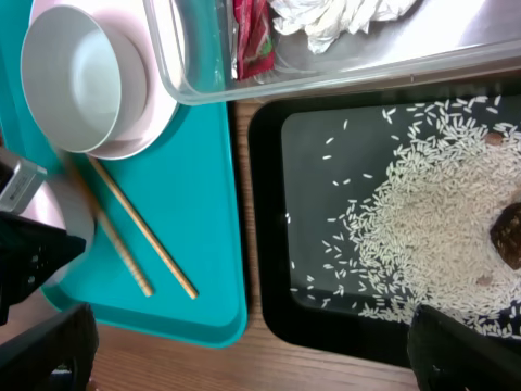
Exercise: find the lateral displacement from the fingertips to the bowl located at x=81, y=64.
left 0.170 metres

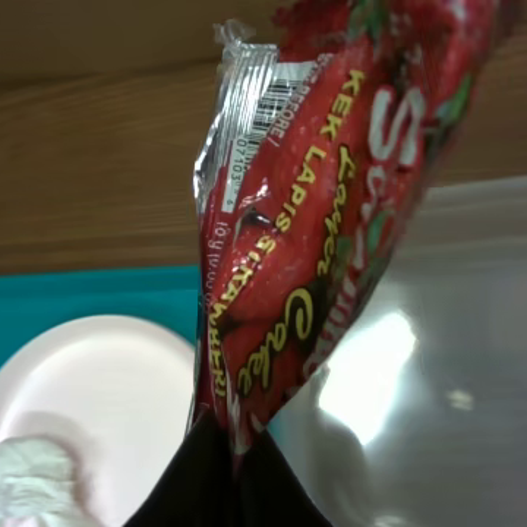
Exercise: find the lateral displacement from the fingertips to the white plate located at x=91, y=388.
left 0.095 metres

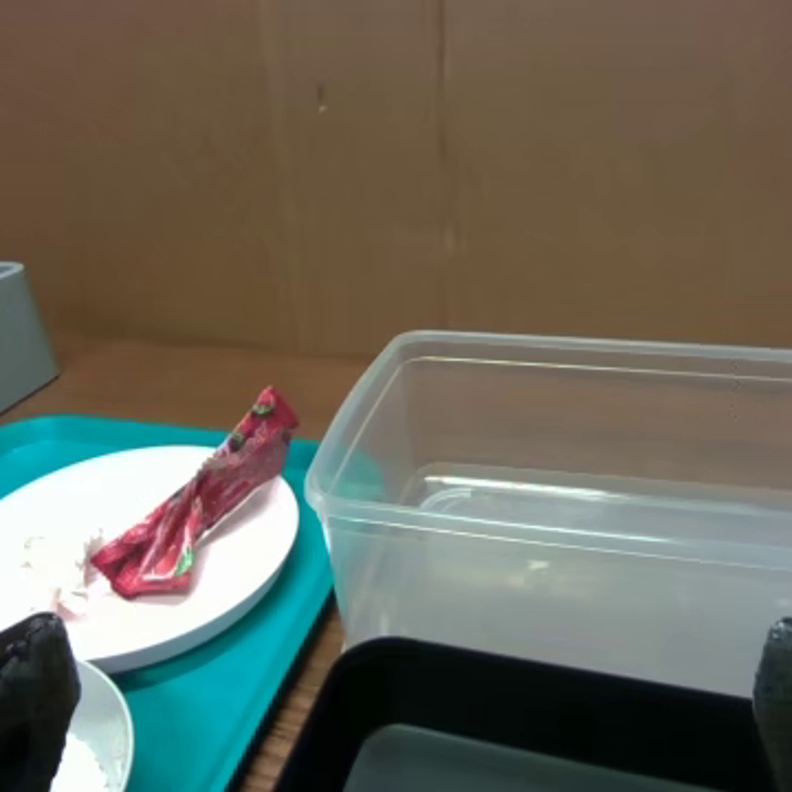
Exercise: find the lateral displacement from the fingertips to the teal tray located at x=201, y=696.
left 0.095 metres

